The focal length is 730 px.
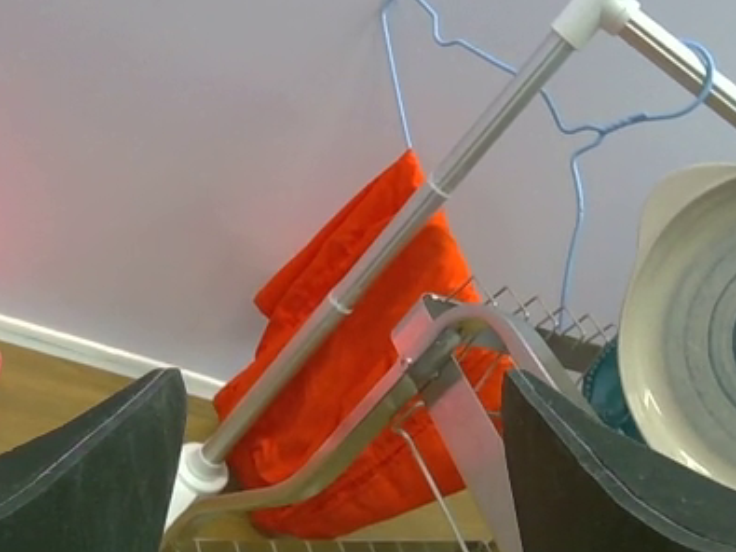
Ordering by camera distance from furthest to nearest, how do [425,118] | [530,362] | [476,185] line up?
[476,185] → [425,118] → [530,362]

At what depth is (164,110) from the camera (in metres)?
0.638

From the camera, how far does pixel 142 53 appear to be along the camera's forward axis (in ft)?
1.978

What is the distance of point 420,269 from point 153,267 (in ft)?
0.972

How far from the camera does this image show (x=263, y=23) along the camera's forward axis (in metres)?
0.610

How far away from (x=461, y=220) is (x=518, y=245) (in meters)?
0.084

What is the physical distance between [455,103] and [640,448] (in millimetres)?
626

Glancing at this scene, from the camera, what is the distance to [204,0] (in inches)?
23.19

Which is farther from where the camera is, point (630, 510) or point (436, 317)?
point (436, 317)

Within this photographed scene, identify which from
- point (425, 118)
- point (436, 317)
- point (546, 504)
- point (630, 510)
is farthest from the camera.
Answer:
point (425, 118)

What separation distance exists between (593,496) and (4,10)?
1.989 feet

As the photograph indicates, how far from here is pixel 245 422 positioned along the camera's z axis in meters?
0.650

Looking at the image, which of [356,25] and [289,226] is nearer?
[356,25]

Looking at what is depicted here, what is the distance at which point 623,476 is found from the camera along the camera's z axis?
89mm

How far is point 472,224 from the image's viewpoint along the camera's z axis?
0.792 m

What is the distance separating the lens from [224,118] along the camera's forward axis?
0.654 metres

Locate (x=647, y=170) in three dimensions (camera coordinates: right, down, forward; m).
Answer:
(0.306, -0.115, 0.798)

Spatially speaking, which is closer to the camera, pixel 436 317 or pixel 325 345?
pixel 436 317

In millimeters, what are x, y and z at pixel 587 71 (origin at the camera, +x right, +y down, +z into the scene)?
(212, -196, 704)

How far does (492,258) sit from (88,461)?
75.0cm

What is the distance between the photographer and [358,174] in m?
0.720

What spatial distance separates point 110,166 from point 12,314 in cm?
19.6

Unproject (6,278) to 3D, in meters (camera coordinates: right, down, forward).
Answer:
(-0.347, 0.003, 0.699)
